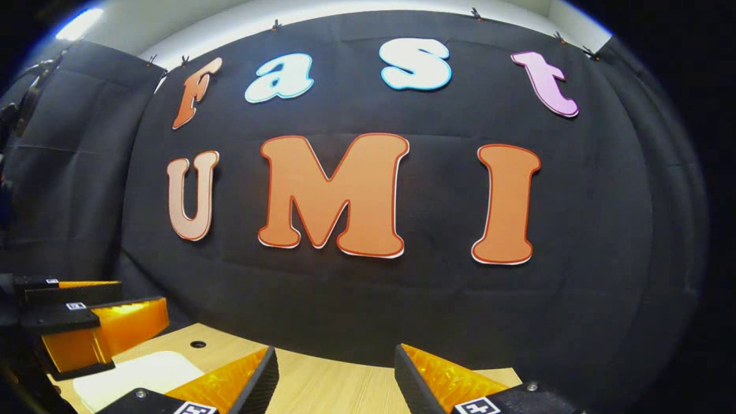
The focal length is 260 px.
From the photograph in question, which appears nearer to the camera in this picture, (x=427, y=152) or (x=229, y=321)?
(x=427, y=152)

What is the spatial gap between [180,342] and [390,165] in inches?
32.69

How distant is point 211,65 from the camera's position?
72.2cm

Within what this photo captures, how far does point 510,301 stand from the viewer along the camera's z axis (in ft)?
1.56

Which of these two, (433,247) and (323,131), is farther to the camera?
(323,131)

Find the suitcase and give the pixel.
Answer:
[134,373]

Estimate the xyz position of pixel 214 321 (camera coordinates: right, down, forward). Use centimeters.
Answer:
(-48.5, 40.5, 61.7)

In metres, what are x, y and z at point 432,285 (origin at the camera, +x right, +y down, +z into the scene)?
(0.144, 0.185, 0.508)

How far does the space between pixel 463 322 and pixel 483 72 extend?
68.9 centimetres

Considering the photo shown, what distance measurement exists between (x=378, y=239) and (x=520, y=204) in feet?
1.07

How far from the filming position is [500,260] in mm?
482

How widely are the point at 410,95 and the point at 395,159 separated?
190 millimetres

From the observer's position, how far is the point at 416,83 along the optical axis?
0.54 meters

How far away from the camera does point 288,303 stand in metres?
0.57

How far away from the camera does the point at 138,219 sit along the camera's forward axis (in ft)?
2.21

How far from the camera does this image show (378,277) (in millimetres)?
528

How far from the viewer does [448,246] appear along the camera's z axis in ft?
1.65

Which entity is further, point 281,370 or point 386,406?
point 281,370
